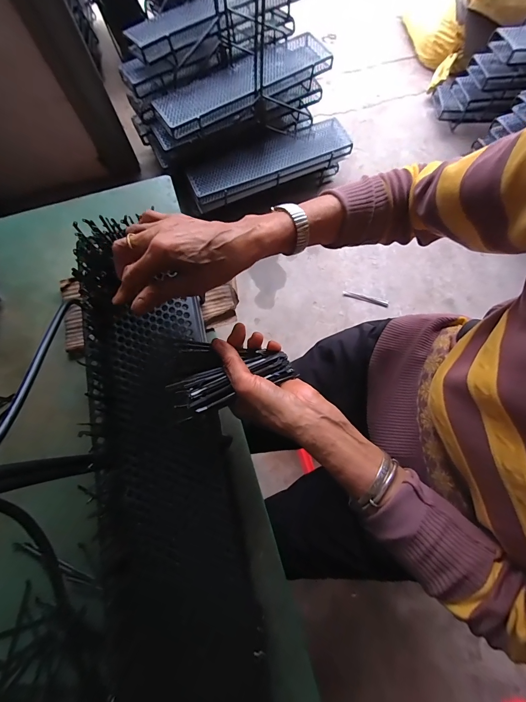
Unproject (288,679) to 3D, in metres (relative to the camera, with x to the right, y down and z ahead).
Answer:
(0.029, 0.376, 0.349)

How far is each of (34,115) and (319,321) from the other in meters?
1.152

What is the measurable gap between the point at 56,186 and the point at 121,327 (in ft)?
3.861

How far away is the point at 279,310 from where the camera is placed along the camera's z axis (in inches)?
43.75

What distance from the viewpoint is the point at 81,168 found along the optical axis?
1.160 metres

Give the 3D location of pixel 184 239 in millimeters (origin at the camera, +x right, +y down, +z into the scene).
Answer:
(-69, -99, 269)

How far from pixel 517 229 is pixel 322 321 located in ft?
2.855

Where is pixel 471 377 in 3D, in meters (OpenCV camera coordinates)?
(0.179, 0.023, 0.261)

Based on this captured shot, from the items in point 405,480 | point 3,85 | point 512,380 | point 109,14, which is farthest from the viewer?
point 109,14

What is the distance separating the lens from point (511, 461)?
0.751ft

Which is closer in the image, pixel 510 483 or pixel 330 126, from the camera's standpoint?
pixel 510 483

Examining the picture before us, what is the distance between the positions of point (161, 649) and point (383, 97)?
1955mm

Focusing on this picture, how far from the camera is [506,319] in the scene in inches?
9.98

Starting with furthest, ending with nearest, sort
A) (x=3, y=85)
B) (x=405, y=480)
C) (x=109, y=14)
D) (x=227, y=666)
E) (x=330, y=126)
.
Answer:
(x=109, y=14), (x=330, y=126), (x=3, y=85), (x=227, y=666), (x=405, y=480)

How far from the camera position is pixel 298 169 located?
114.1 cm

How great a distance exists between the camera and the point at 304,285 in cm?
113.9

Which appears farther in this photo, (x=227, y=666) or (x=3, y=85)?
(x=3, y=85)

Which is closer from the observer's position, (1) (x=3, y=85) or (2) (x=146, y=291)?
(2) (x=146, y=291)

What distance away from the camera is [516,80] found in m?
1.103

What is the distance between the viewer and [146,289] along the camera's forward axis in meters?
0.282

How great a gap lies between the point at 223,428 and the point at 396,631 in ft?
2.925

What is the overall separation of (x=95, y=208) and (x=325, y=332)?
77.4 centimetres

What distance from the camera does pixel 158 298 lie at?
290 millimetres
